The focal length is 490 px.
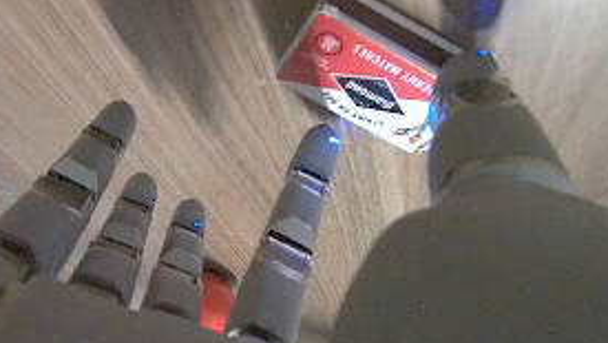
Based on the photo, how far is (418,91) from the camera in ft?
0.51

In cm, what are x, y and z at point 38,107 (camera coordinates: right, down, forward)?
(-15.2, -3.5, 25.9)

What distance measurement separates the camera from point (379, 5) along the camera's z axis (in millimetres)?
149

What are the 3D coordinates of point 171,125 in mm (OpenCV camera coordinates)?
(-66, -21, 236)

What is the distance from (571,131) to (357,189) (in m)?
0.09

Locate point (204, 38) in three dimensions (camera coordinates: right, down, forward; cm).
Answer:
(-3.8, -4.5, 18.0)

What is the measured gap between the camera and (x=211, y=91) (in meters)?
0.20

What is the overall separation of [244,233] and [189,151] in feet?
0.28

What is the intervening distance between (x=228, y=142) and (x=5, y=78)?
0.13m

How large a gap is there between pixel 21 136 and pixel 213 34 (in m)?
0.20

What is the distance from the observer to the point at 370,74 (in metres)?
0.16

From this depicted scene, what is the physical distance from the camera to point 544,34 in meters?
0.15

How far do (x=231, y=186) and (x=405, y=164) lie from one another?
0.329ft

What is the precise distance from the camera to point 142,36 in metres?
0.19

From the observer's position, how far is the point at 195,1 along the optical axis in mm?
166

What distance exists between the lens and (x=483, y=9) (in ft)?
0.48

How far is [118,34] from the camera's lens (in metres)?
0.19
